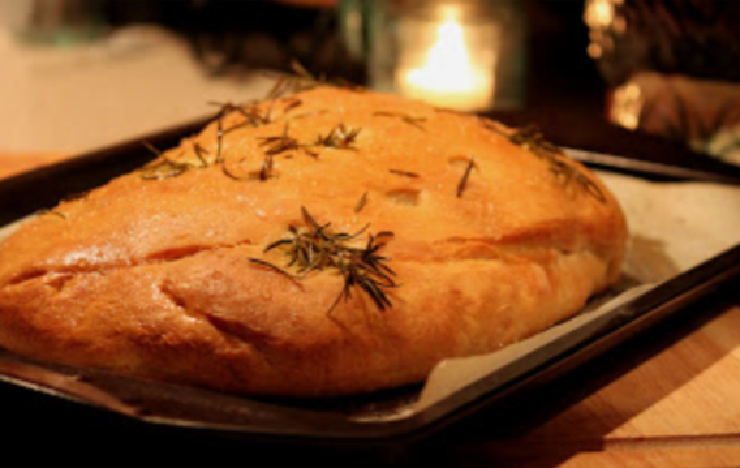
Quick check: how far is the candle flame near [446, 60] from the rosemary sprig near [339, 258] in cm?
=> 30.9
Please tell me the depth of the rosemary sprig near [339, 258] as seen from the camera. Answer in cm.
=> 50.2
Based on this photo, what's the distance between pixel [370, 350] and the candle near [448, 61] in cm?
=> 32.6
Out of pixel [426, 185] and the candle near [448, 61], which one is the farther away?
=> candle near [448, 61]
